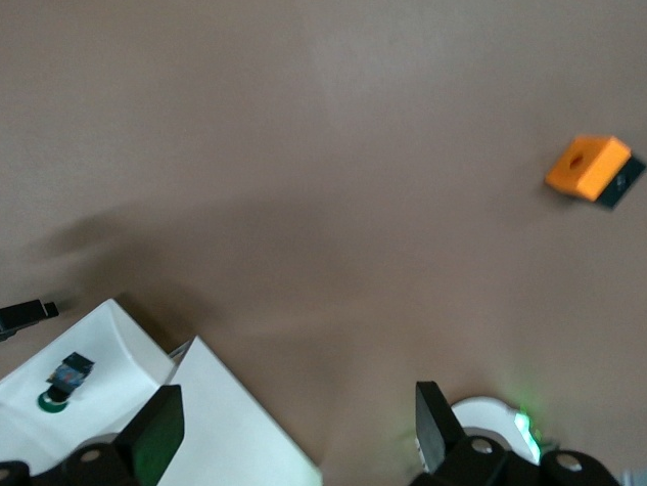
### In this photo, does the orange block @ (x=590, y=167) lie less than 30 inches from the point the shot was taken from?
Yes

### how far away is the orange block @ (x=590, y=167) from pixel (x=305, y=114)
14.8 inches

### Compute the depth of pixel (x=405, y=142) in camera coordinates.
21.8 inches

### From the camera, how far is pixel (x=305, y=114)?
21.3 inches

### depth from camera for pixel (x=579, y=119)
21.6 inches

